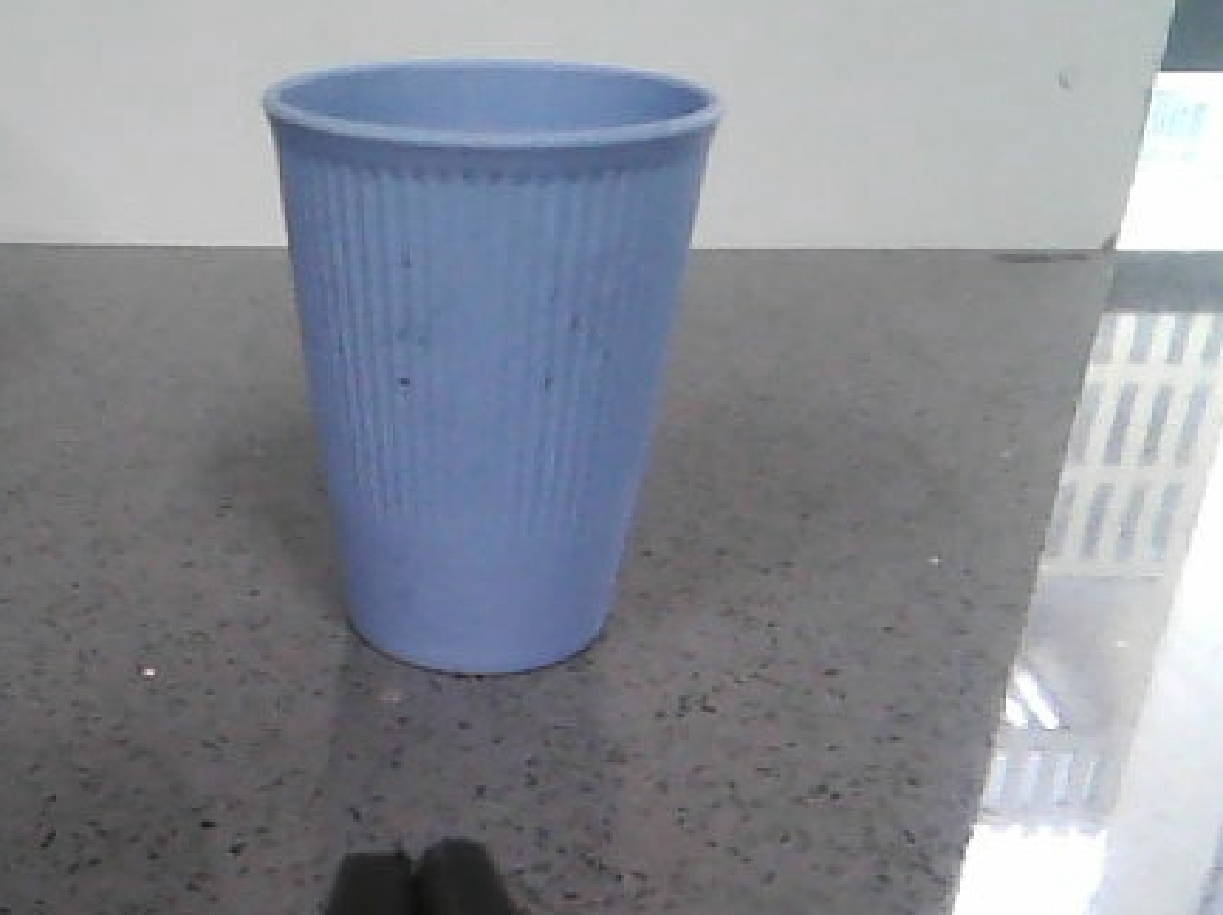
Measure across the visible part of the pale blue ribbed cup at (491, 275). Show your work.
Real span ≈ 12.6 cm
Endpoints: (491, 60), (491, 673)
Span in pixels = 673 − 60 = 613 px
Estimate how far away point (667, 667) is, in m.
0.285
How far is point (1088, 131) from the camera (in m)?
0.548
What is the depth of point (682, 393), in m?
0.428
